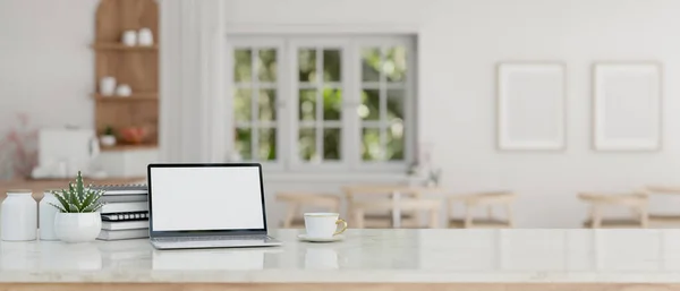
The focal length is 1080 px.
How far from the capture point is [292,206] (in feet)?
29.6

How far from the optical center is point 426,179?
9.34m

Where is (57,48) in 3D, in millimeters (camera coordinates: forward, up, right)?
(9609, 870, -2524)

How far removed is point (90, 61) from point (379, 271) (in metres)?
7.32

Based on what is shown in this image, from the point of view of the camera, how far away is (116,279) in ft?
8.96

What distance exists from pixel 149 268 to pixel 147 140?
696 cm

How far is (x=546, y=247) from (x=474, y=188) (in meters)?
6.62

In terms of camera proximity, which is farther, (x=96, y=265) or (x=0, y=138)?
(x=0, y=138)

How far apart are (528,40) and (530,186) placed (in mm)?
1328

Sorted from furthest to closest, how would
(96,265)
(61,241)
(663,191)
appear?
1. (663,191)
2. (61,241)
3. (96,265)

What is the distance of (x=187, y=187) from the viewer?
3.46 metres

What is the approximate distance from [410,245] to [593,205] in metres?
6.16

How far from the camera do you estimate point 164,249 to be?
315cm

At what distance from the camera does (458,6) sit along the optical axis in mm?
9766

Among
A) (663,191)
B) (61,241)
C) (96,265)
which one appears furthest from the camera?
(663,191)

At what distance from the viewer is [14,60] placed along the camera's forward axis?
9.64m

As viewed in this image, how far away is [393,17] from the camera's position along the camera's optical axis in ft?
32.1

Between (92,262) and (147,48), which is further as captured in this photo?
(147,48)

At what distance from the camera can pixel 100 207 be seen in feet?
11.3

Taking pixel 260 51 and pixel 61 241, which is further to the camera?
pixel 260 51

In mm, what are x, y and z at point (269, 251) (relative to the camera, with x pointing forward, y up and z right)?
(3137, -310, -206)

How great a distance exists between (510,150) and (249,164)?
6554mm

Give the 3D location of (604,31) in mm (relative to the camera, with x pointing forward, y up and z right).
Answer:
(9773, 1039, 2402)
